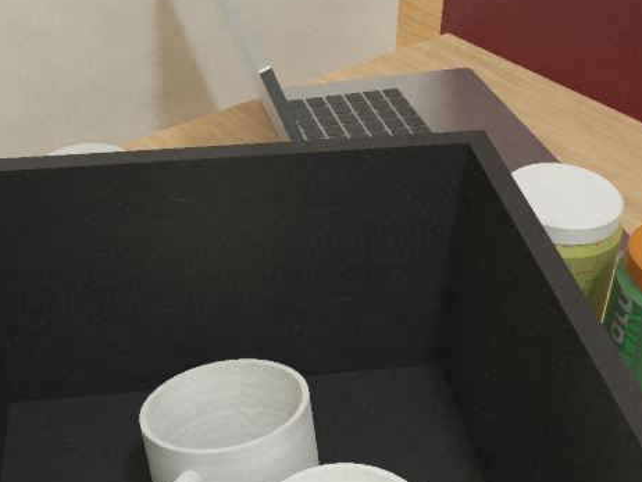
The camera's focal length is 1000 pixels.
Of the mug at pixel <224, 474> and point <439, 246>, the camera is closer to the mug at pixel <224, 474>.
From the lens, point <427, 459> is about 59.0 cm away.
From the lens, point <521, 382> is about 50.3 cm away.
